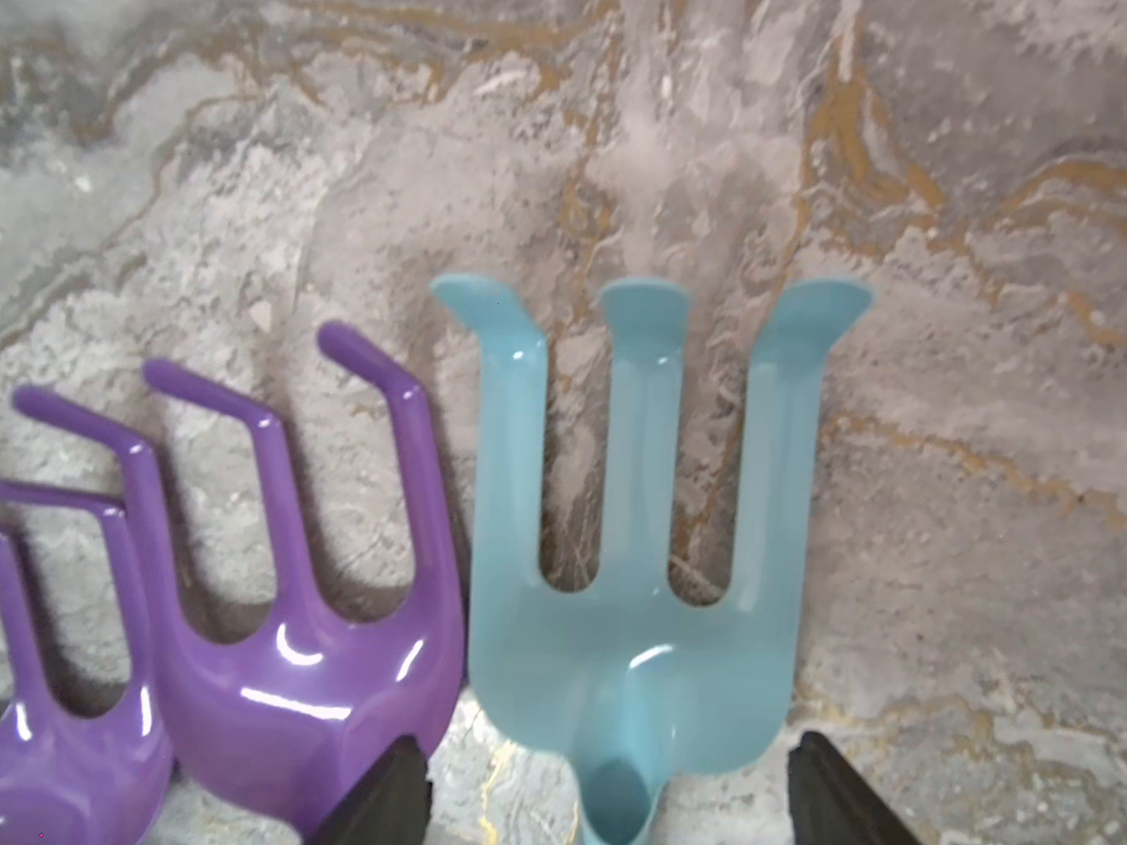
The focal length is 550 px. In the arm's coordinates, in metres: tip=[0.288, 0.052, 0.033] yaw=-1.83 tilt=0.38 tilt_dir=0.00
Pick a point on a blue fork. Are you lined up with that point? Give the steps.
Blue fork: pixel (626, 582)
Where the gripper would land: (625, 711)
Error right in the image ≈ 0.000 m
Error up in the image ≈ 0.025 m
Image right, in the arm's axes = (cos(yaw), sin(yaw)) = (cos(-1.83), sin(-1.83)) = (-0.256, -0.967)
Image up, in the arm's axes = (-sin(yaw), cos(yaw)) = (0.967, -0.256)
Move = error right × image right + error up × image up = 0.000 × (-0.256, -0.967) + 0.025 × (0.967, -0.256) = (0.024, -0.006) m
Goal = tip + move = (0.288, 0.052) + (0.024, -0.006) = (0.312, 0.046) m
Length of the move = √(0.024² + (-0.006)²) = 0.025 m
Lined up (within 0.02 m)? 0.025 ≥ 0.02, so no
